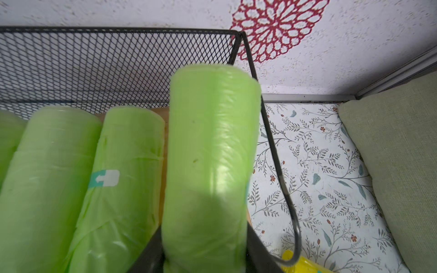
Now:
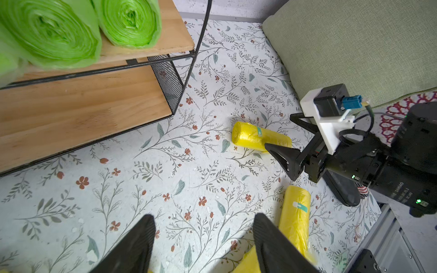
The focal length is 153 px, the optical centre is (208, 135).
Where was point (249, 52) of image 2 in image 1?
[317, 144]
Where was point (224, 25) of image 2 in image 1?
[290, 109]
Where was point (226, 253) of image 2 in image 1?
out of view
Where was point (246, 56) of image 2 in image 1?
[312, 149]
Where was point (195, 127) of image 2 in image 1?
hidden
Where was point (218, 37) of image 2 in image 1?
[280, 125]
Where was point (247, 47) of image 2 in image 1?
[315, 137]
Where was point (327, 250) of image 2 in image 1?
out of view
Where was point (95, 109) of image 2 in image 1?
hidden
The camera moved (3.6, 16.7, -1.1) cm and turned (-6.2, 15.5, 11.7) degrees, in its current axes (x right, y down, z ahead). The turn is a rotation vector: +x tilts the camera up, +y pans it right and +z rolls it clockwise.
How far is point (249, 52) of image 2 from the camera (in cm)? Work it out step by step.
In image 1: (317, 144)
Lens distortion: small, but non-square pixels can throw off triangulation
Estimated depth ≈ 46.7 cm
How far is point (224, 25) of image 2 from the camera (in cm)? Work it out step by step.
In image 1: (290, 109)
Lens distortion: small, but non-square pixels can throw off triangulation
Estimated depth ≈ 46.2 cm
